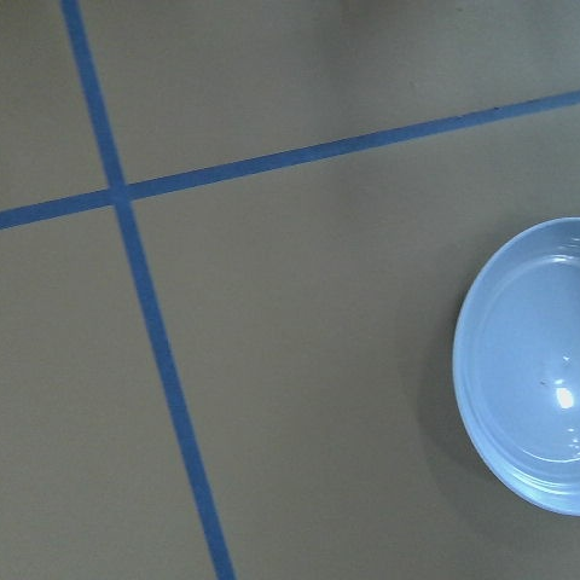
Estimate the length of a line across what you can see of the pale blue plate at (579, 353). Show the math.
Physical size ≈ 18.8 cm
Edges: (578, 218), (578, 514)
Size in the image = 514 - 218 = 296 px
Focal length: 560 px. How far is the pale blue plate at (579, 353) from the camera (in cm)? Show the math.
Distance = focal length · physical size / size in the image = 560 · 18.8 / 296 = 35.6 cm
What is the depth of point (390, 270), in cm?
35.5
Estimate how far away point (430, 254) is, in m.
0.365
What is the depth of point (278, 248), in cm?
33.4
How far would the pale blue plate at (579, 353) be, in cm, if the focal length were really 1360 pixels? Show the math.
Distance = focal length · physical size / size in the image = 1360 · 18.8 / 296 = 86.4 cm
